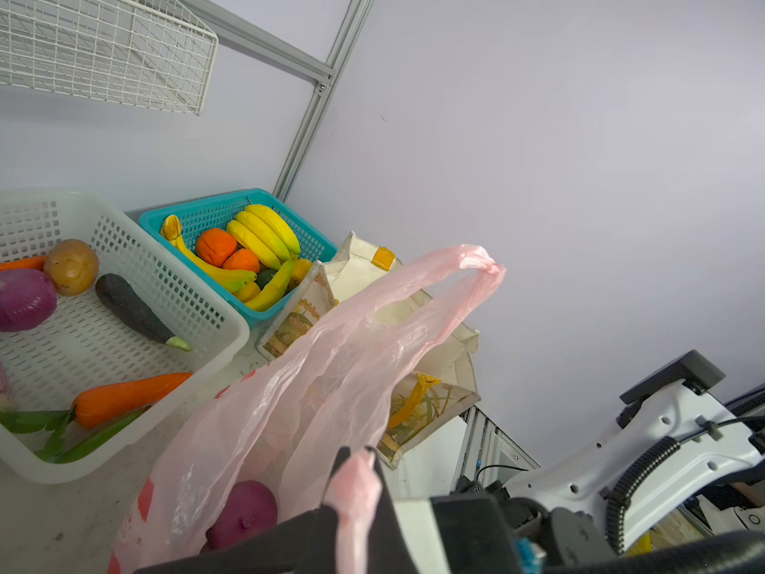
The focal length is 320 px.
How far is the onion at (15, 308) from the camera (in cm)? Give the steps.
Actual size ≈ 6.9 cm
Edges: (12, 269), (18, 331)
Size in the image = √((18 - 12)² + (331 - 269)²) = 62 px
Depth = focal length × actual size / size in the image = 320 × 6.9 / 62 = 35.6 cm
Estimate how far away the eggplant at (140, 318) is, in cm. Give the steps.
Actual size ≈ 13.2 cm
Edges: (100, 277), (166, 344)
Size in the image = √((166 - 100)² + (344 - 277)²) = 94 px
Depth = focal length × actual size / size in the image = 320 × 13.2 / 94 = 44.9 cm
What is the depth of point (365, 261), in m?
0.605
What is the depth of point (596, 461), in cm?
27.0
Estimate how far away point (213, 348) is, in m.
0.482
